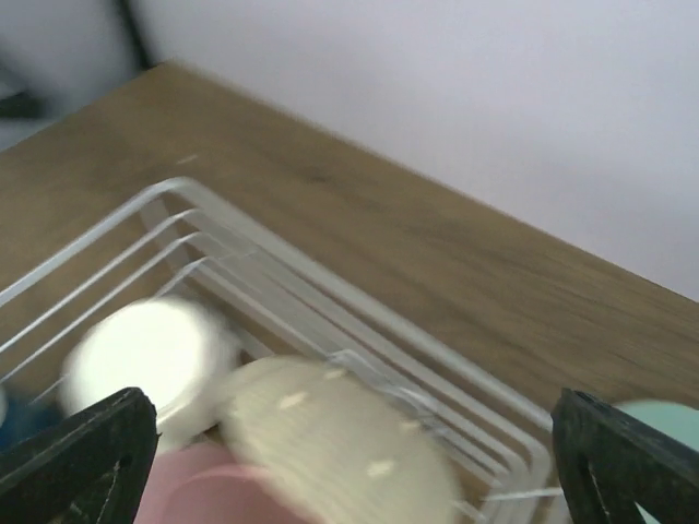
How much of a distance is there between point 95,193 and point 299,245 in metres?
0.28

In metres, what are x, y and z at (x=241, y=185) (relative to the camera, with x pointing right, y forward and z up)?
(-0.138, 0.556, 0.101)

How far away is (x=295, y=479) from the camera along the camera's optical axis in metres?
0.23

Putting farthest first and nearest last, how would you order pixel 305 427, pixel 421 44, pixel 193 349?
pixel 421 44, pixel 193 349, pixel 305 427

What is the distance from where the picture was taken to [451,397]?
0.40m

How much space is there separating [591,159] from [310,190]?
323 mm

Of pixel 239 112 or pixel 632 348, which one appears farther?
pixel 239 112

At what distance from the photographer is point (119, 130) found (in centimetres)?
61.1

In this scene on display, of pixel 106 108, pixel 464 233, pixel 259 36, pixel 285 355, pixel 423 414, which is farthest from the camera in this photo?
pixel 106 108

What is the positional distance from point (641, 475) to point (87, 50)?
84.2 centimetres

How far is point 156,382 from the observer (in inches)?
13.33

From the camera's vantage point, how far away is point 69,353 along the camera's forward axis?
1.359ft

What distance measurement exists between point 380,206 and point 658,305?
33.6cm

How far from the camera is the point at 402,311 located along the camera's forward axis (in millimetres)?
456

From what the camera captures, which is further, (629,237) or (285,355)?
(629,237)

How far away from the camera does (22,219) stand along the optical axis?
508mm

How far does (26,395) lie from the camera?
389 mm

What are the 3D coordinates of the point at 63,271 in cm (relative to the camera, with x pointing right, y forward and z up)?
(-31.5, 46.9, -1.0)

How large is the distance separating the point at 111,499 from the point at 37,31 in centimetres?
75.3

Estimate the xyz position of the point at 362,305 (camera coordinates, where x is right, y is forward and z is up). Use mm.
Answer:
(16, 459, -46)

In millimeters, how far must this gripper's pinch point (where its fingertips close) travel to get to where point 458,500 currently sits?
320

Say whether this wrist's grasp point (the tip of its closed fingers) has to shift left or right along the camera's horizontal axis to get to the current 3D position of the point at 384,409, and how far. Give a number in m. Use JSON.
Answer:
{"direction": "right", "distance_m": 0.027}

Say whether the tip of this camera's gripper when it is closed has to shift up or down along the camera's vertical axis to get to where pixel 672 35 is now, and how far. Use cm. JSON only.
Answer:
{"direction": "up", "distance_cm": 21.3}

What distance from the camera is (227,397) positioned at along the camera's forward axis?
0.897 ft

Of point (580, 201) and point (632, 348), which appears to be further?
point (580, 201)

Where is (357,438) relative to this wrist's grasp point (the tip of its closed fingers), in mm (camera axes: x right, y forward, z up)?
(5, 171, -76)

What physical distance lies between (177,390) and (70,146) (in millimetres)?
441
